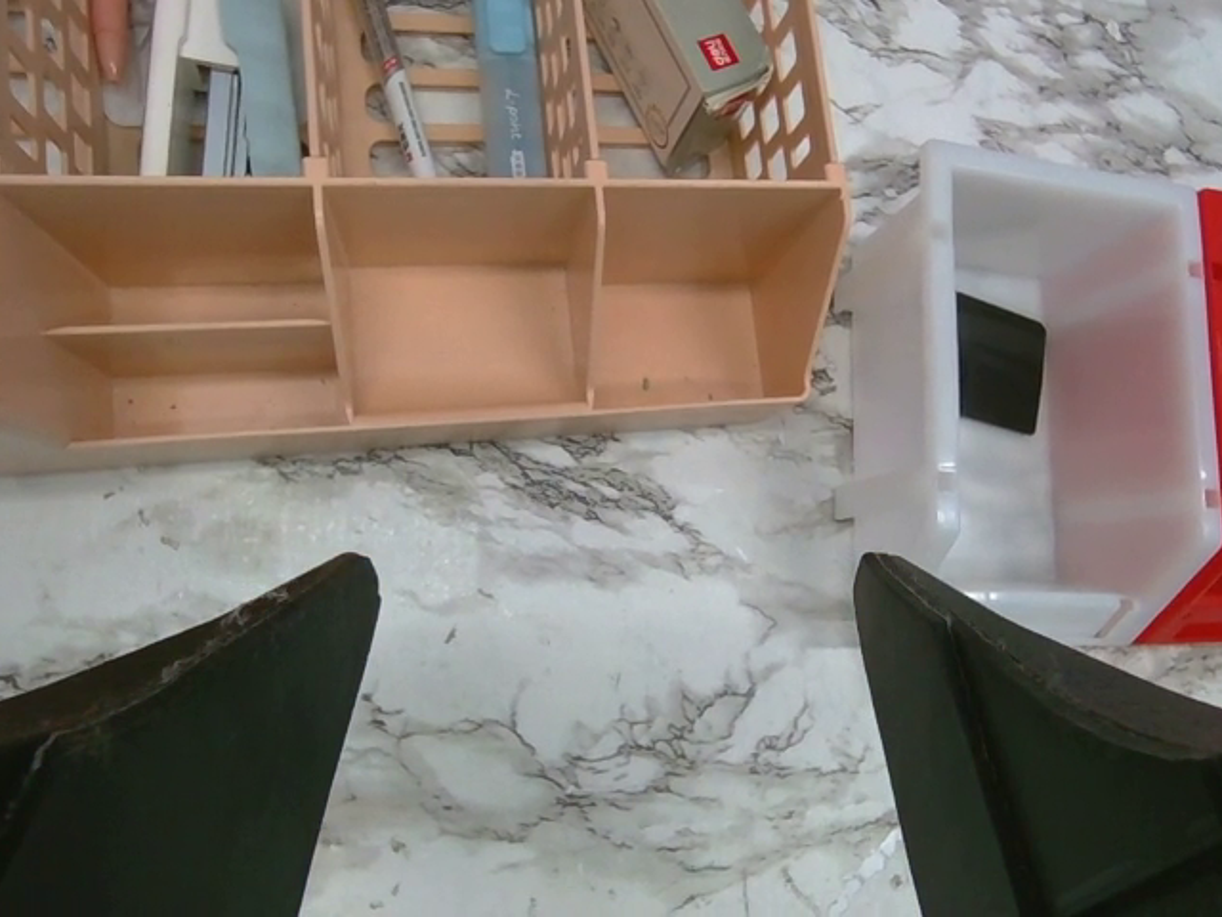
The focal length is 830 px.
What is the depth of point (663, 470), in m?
0.334
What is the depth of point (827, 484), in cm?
35.0
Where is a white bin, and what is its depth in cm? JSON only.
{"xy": [1058, 520], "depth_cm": 37.1}
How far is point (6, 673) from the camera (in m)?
0.269
